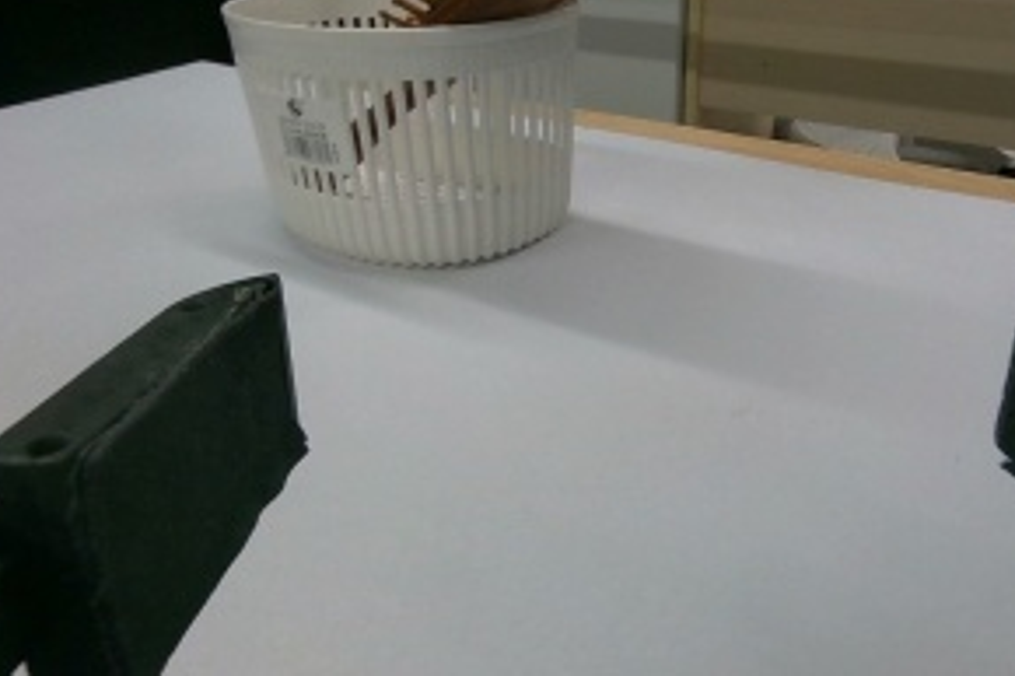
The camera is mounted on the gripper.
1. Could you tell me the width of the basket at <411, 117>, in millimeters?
136
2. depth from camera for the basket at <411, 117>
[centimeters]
29.2
